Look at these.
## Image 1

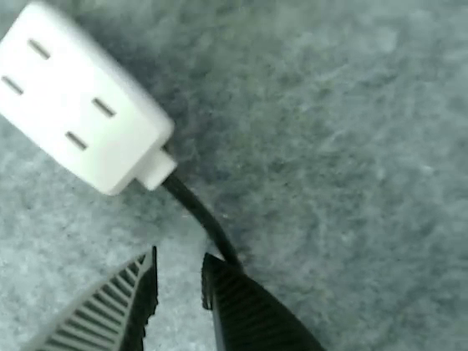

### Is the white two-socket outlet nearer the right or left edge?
left

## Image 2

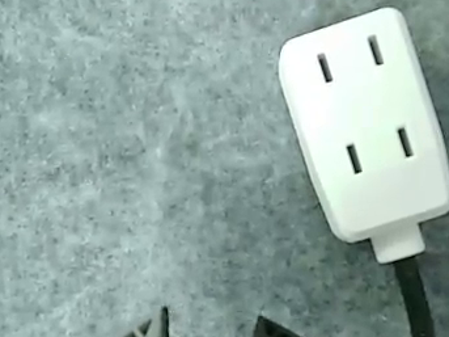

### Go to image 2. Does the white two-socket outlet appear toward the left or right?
right

